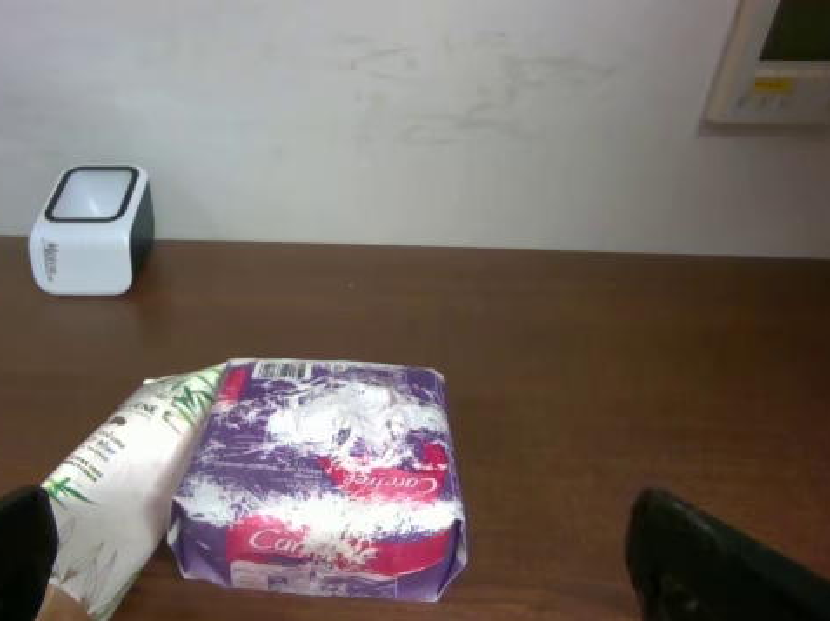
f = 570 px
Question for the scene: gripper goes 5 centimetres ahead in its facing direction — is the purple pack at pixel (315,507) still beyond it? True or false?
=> True.
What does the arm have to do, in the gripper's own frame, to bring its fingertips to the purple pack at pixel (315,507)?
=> Left: 0.8 centimetres; down: 10.5 centimetres; forward: 11.2 centimetres.
